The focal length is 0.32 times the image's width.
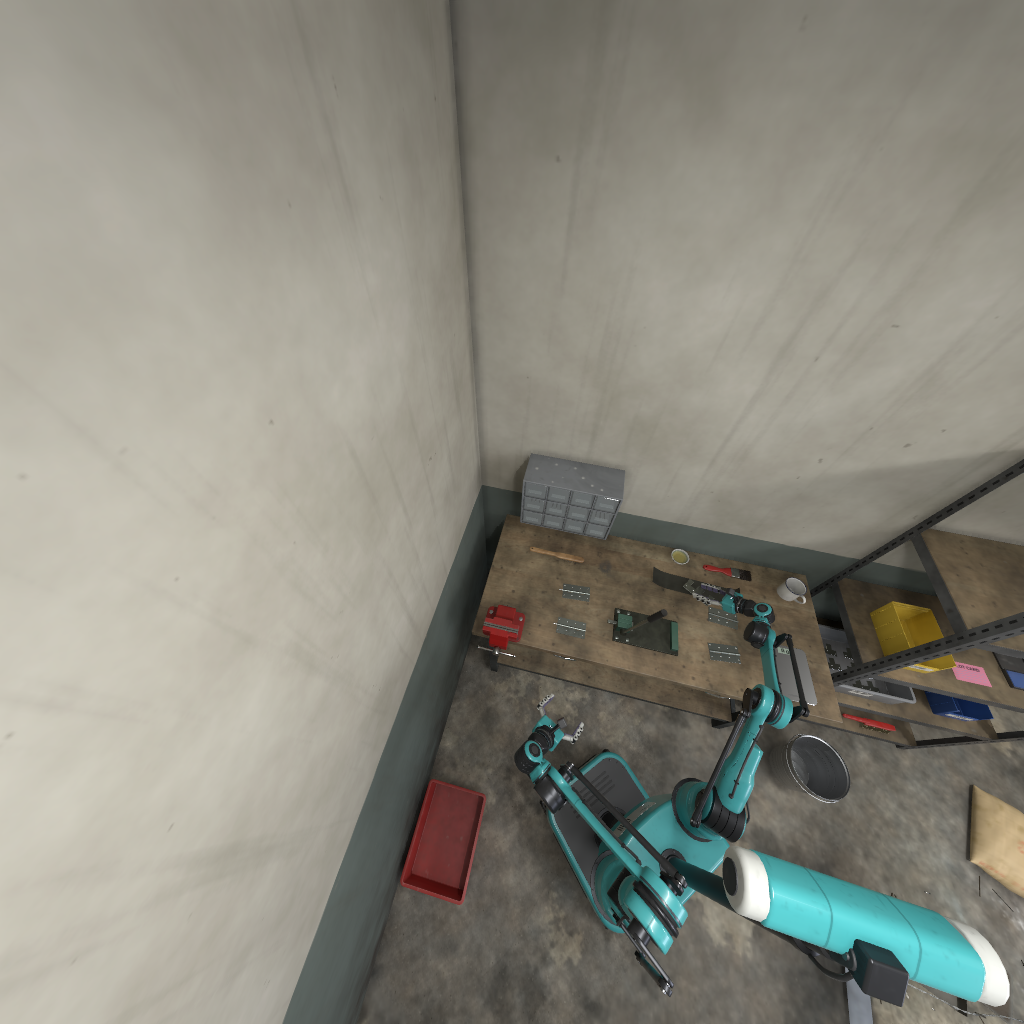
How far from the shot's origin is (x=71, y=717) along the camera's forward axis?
1.092ft

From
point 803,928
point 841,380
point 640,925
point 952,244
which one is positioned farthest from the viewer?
point 841,380

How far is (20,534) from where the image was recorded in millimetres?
277

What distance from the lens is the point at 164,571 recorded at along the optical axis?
38.8cm

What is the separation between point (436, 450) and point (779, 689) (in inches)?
52.17

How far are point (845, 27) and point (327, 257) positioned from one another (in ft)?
3.10

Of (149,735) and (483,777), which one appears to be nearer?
(149,735)

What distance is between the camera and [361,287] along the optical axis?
612 mm

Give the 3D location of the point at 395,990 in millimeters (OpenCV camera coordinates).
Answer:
(-502, 2061, 1602)

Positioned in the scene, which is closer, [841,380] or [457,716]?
[841,380]

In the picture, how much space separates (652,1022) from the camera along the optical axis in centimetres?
156.7

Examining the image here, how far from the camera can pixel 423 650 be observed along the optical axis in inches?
55.47

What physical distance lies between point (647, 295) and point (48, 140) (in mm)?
1074

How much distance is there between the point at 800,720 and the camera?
2186 millimetres

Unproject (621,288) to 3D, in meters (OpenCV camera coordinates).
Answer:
(0.298, -0.608, 1.012)

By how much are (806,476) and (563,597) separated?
3.444 ft

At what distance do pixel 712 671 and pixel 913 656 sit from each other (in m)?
0.66

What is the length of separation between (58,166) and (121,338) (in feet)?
0.36

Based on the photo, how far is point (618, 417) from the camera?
134.2 cm

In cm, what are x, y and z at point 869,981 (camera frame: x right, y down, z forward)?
(50.5, 66.3, 52.5)

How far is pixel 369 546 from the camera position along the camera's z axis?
82.0cm

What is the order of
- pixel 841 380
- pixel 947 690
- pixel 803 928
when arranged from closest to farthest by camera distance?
1. pixel 803 928
2. pixel 841 380
3. pixel 947 690

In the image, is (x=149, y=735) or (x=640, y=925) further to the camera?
(x=640, y=925)
